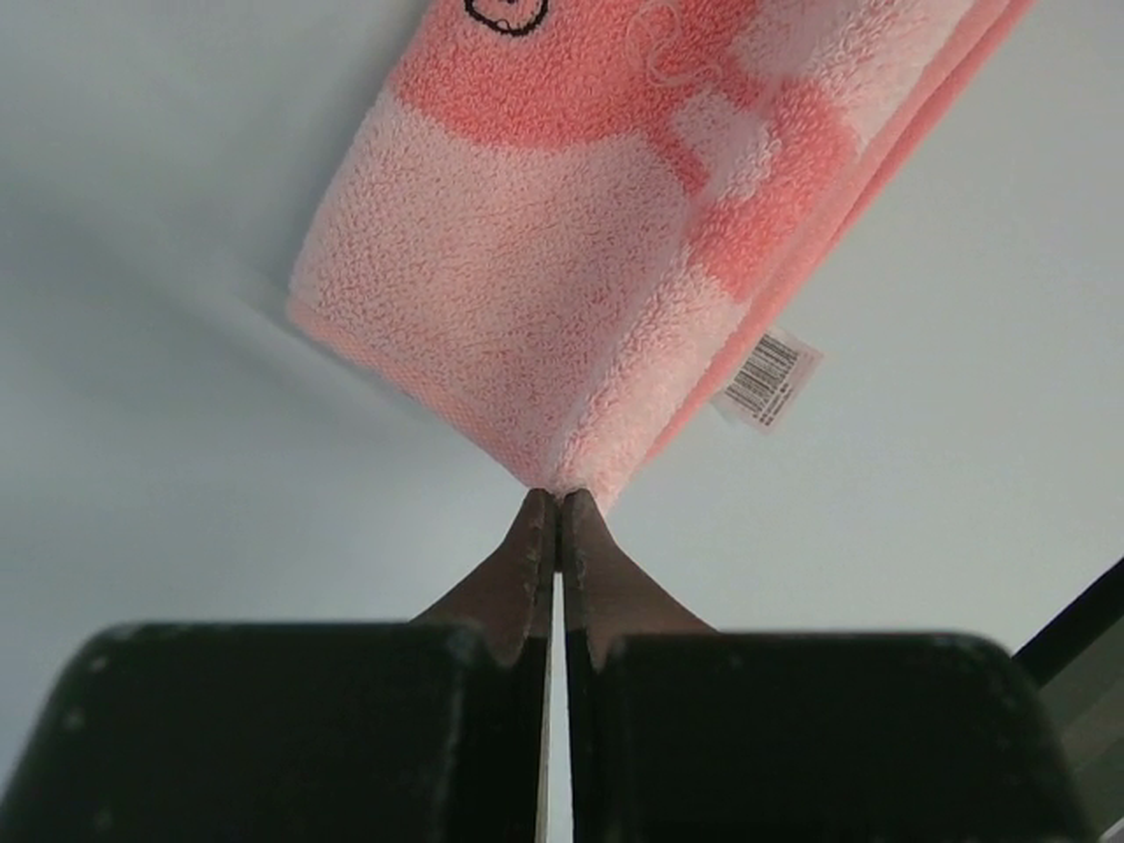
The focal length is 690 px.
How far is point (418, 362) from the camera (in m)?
0.181
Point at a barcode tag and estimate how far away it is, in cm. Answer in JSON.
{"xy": [770, 378], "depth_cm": 21.8}
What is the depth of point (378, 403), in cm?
19.6
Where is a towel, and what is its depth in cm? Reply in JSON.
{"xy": [580, 229], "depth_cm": 17.5}
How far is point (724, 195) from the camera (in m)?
0.145
